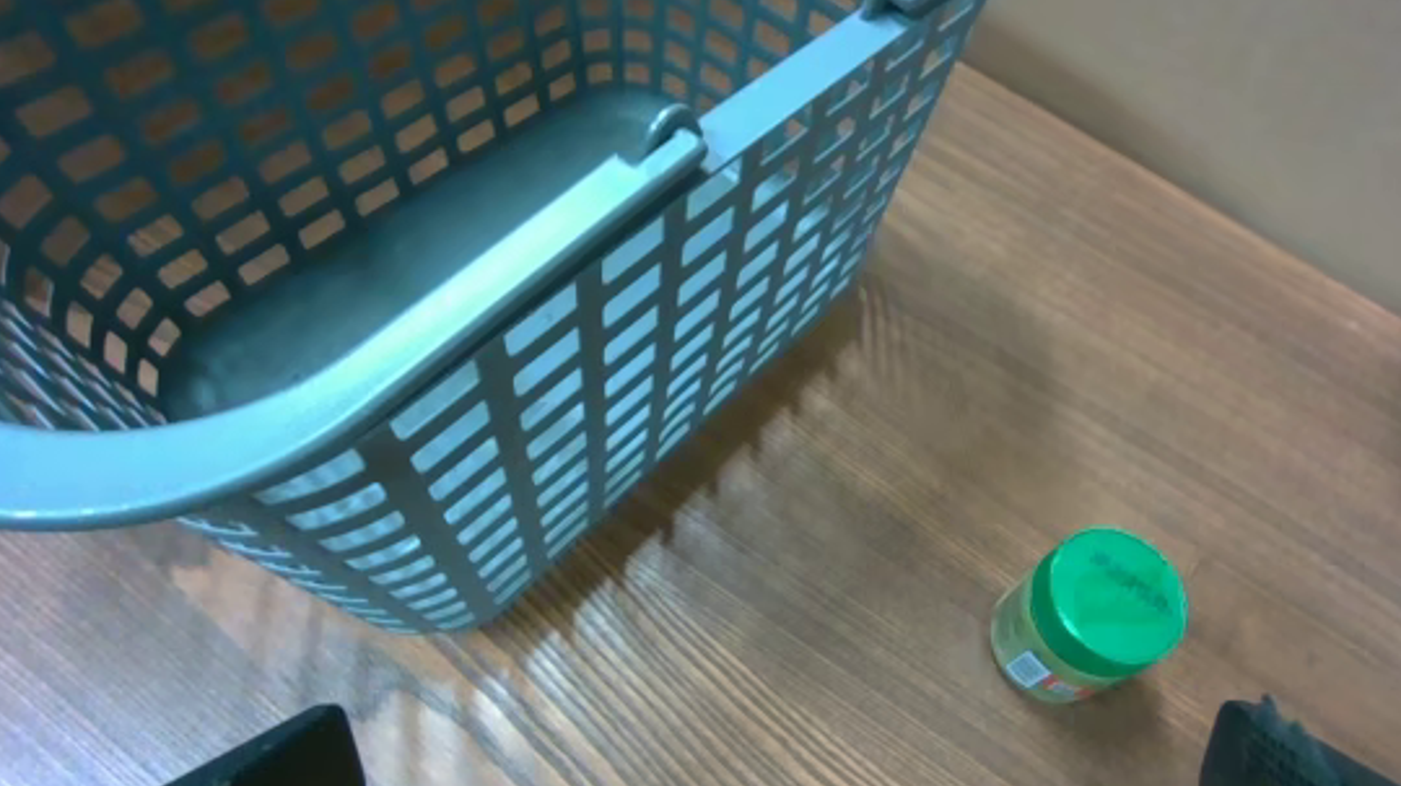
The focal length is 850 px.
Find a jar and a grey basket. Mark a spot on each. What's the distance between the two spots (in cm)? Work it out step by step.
Jar: pixel (1090, 618), depth ≈ 37.4 cm
Grey basket: pixel (400, 234), depth ≈ 50.6 cm
Offset across the image ≈ 42.2 cm
Depth offset = 50.6 - 37.4 = 13.2 cm
Straight-line distance = √(offset across the image² + depth offset²) = √(42.2² + 13.2²) = 44.2 cm
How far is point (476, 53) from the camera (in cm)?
50.1
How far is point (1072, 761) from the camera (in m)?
0.426
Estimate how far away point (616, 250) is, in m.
0.221
